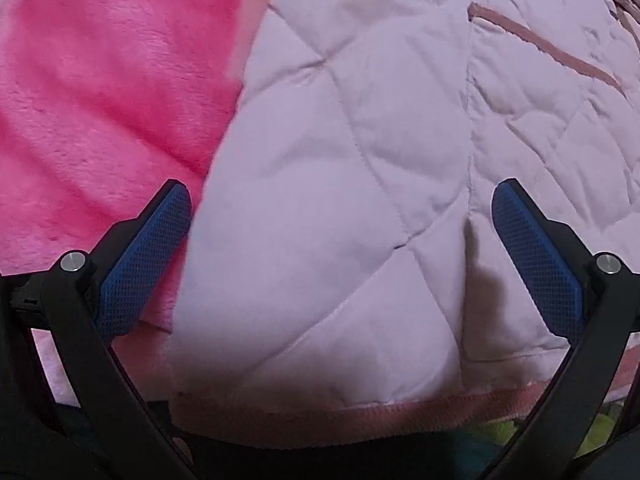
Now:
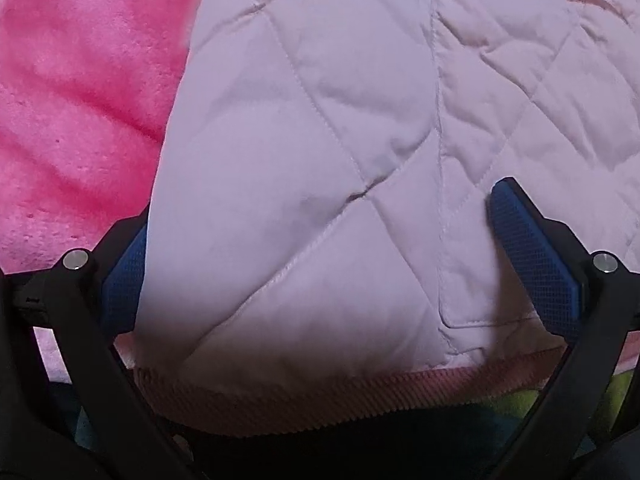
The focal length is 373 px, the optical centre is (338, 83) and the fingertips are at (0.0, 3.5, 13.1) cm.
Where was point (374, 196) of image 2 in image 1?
[414, 247]
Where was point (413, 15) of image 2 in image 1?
[453, 80]
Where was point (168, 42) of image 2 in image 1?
[213, 72]
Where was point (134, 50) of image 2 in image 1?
[173, 74]
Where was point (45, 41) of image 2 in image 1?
[71, 45]
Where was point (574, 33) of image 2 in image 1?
[583, 107]
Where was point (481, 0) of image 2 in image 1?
[510, 69]
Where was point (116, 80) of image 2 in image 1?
[150, 102]
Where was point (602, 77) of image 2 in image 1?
[602, 148]
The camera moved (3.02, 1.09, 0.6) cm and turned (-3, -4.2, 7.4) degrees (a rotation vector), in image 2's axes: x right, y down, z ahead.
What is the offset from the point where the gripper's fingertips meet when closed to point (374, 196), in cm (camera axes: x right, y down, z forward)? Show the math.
Match in image 1: (414, 247)
Lens distortion: too large to triangulate
Estimated depth: about 10.2 cm
Right of the camera = (x - centre x) * depth / focal length = (374 - 338) * 10.2 / 373 = 1.0 cm
Down from the camera = (y - centre y) * depth / focal length = (196 - 83) * 10.2 / 373 = 3.1 cm
Offset = (right, down, depth) - fingertips = (1.0, 3.1, 10.2) - (0.0, 3.5, 13.1) = (1.0, -0.4, -2.9) cm
Between the fingers? maybe
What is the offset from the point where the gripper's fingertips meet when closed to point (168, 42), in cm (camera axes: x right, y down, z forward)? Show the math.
Match in image 1: (213, 72)
Lens distortion: too large to triangulate
Estimated depth: about 15.0 cm
Right of the camera: about -7.4 cm
Down from the camera: about -1.8 cm
Offset = (right, down, depth) - fingertips = (-7.4, -1.8, 15.0) - (0.0, 3.5, 13.1) = (-7.4, -5.3, 1.9) cm
Between the fingers? no
